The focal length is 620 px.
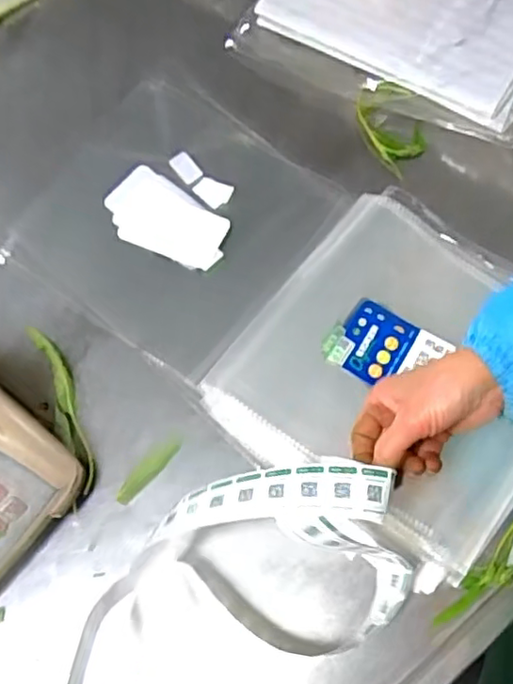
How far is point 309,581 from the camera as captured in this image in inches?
20.19

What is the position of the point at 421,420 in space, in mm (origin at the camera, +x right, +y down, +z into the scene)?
(117, 57, 422)

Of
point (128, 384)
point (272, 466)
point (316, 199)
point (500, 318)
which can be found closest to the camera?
point (500, 318)

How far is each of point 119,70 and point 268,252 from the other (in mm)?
309

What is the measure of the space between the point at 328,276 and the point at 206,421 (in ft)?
0.618

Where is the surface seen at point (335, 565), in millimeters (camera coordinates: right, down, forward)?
(70, 201, 517)

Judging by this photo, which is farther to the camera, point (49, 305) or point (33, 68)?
point (33, 68)

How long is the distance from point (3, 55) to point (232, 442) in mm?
567

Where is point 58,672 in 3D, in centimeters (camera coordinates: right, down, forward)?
(-16.8, 28.3, 50.6)

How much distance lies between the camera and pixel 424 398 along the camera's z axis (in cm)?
42.6

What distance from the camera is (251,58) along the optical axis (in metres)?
0.819

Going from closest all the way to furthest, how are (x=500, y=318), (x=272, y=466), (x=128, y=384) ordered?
(x=500, y=318) → (x=272, y=466) → (x=128, y=384)

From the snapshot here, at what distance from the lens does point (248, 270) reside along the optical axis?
0.676m

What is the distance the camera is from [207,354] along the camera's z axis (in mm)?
626

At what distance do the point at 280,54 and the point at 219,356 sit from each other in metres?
0.394

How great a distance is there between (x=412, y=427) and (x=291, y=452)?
154 mm

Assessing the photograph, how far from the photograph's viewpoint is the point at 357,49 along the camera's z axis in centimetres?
78.8

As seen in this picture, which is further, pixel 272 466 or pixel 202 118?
pixel 202 118

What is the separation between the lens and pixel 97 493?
0.585 meters

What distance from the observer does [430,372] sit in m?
0.439

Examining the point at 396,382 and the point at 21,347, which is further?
the point at 21,347

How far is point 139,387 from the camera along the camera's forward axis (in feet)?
2.026

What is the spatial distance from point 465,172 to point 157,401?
42.9 cm
